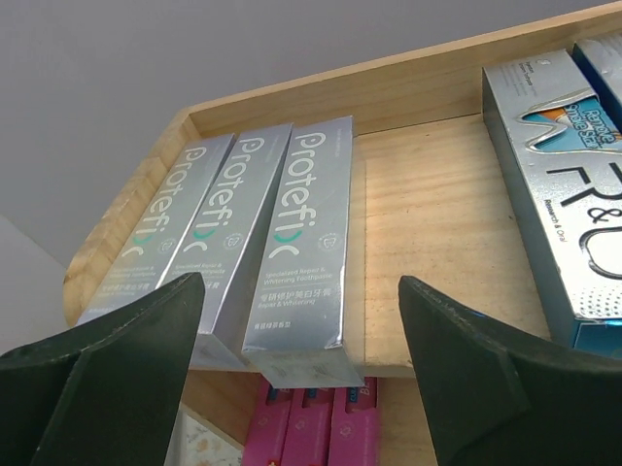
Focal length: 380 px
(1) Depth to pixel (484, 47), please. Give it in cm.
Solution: About 23.9 centimeters
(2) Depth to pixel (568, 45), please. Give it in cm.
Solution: About 22.9 centimeters
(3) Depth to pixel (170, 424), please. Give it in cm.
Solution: About 11.5 centimeters
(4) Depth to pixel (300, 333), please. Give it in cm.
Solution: About 15.3 centimeters
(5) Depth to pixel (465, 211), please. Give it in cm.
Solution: About 21.8 centimeters
